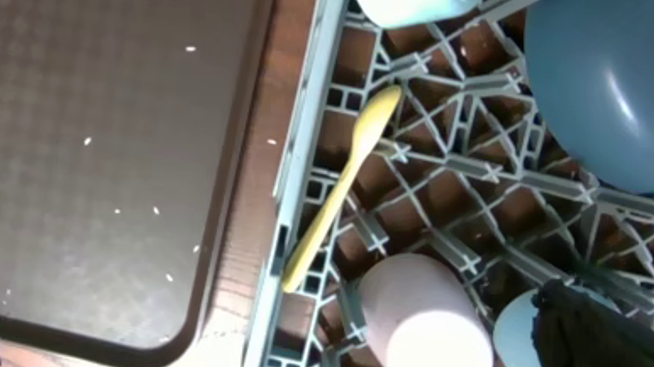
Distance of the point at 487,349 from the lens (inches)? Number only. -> 12.5
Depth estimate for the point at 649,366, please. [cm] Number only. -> 7.3
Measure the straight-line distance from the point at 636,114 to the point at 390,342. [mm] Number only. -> 182
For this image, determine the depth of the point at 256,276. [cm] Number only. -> 41.7
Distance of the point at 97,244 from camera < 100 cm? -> Yep
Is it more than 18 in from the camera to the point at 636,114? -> Nope
